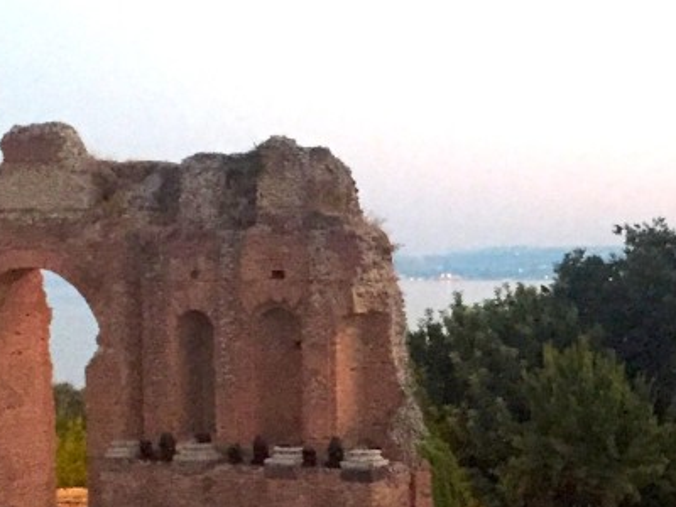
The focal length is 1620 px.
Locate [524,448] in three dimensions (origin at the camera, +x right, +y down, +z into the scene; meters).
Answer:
(4.24, 4.46, 36.75)

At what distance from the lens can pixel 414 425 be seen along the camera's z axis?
24.6 m

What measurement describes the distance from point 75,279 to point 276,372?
146 inches

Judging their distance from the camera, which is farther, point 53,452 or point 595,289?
point 595,289

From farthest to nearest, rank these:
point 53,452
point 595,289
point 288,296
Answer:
point 595,289 > point 53,452 > point 288,296

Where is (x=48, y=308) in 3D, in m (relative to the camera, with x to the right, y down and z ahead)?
(-5.07, 1.00, 29.53)

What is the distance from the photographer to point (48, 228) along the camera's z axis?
89.1 ft

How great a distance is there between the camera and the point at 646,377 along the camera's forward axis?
4311 centimetres

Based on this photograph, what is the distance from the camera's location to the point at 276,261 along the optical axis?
25017 mm

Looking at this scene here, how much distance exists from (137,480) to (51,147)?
5.65 meters

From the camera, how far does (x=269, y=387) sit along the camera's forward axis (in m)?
25.7

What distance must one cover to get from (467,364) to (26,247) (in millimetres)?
17019

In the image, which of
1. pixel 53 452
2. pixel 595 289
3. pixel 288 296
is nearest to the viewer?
pixel 288 296

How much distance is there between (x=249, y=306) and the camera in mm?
25194

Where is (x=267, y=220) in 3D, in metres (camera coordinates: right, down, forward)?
(-1.05, -0.49, 25.22)

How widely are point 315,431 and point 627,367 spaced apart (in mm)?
21053

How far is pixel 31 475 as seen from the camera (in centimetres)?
2883

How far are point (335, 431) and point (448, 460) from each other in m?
11.6

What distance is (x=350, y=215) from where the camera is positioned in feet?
82.9

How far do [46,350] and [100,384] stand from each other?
3161 millimetres

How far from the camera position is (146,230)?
26.3 meters

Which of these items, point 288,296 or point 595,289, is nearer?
point 288,296
